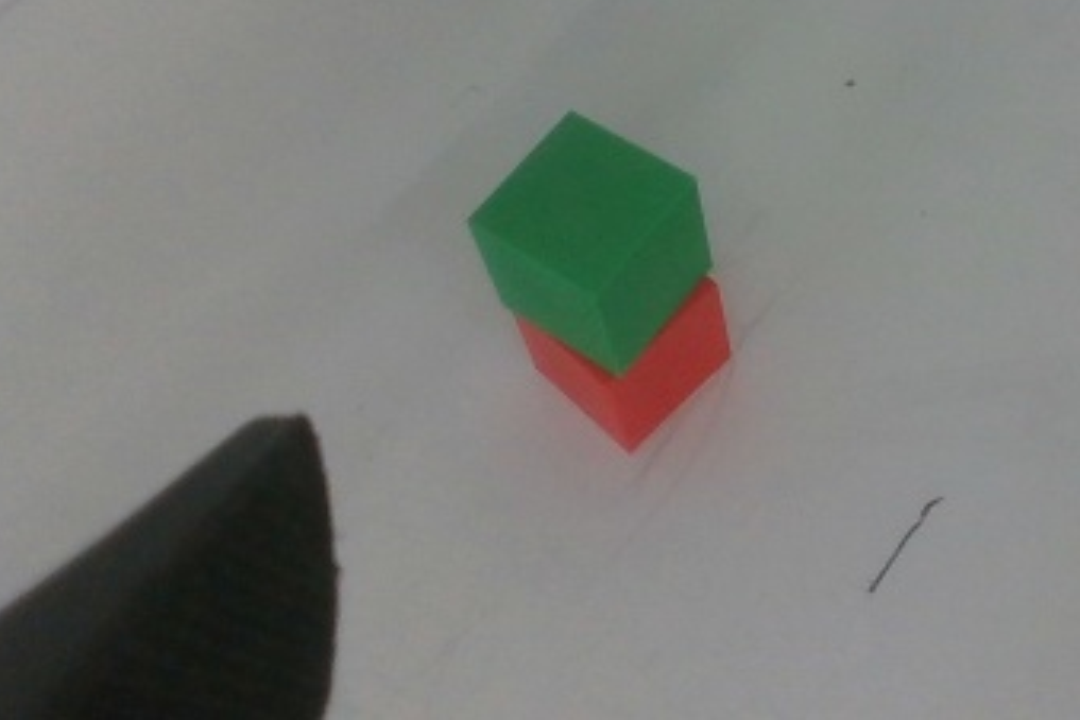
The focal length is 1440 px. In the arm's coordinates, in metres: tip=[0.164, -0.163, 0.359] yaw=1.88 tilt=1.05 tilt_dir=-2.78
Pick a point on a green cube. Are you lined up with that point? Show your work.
Green cube: pixel (590, 237)
Spot straight below the gripper: below the picture
Offset right in the picture ≈ -0.066 m
Offset up in the picture ≈ 0.195 m
Picture right, in the arm's axes = (cos(yaw), sin(yaw)) = (cos(1.88), sin(1.88)) = (-0.304, 0.953)
Picture up, in the arm's axes = (-sin(yaw), cos(yaw)) = (-0.953, -0.304)
Move = offset right * picture right + offset up * picture up = -0.066 * (-0.304, 0.953) + 0.195 * (-0.953, -0.304) = (-0.166, -0.122) m
New position = tip + move = (0.164, -0.163) + (-0.166, -0.122) = (-0.002, -0.285) m
Length of the move = sqrt((-0.166)^2 + (-0.122)^2) = 0.206 m
Lined up (within 0.02 m)? 0.206 >= 0.02, so no
